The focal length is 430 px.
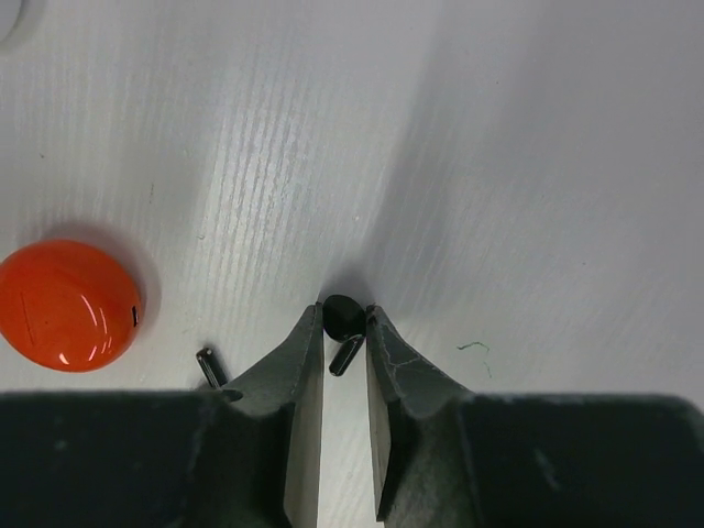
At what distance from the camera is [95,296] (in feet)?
0.463

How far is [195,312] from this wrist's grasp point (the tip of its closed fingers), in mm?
57

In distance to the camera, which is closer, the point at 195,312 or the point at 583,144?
the point at 583,144

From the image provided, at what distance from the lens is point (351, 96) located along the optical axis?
12.7 centimetres

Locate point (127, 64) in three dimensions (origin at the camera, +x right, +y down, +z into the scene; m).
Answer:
(-0.069, -0.061, 0.129)

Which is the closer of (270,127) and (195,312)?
(270,127)

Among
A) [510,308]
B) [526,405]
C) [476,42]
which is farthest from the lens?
[510,308]

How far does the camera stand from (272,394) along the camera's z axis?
0.247 feet

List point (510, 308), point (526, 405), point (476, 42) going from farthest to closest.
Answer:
point (510, 308)
point (476, 42)
point (526, 405)

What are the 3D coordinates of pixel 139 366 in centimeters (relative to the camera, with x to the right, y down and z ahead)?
(-8.5, 4.1, 17.1)

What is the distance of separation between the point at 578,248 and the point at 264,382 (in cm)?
10.8

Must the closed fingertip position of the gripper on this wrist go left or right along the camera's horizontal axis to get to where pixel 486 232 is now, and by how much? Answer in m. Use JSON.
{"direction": "right", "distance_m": 0.045}

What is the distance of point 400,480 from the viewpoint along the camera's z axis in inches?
2.52

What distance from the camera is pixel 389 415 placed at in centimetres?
6.3

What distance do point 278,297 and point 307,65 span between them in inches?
3.02

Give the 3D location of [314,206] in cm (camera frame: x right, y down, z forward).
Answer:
(-1.2, -1.9, 14.0)

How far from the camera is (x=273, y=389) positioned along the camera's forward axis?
3.05 inches

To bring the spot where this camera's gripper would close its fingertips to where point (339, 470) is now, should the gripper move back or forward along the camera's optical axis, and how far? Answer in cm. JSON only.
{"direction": "forward", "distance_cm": 3.1}

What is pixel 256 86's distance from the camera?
0.128m

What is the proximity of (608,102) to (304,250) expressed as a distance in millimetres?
101

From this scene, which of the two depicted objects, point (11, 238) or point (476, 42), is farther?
point (11, 238)

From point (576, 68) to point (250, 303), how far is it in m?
0.126

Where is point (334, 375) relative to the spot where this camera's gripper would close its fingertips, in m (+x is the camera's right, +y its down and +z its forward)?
(-0.005, 0.024, 0.011)

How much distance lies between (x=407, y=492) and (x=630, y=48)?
0.126 metres

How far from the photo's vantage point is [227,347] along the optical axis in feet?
0.536

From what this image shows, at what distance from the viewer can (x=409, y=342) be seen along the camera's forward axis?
15.5 cm
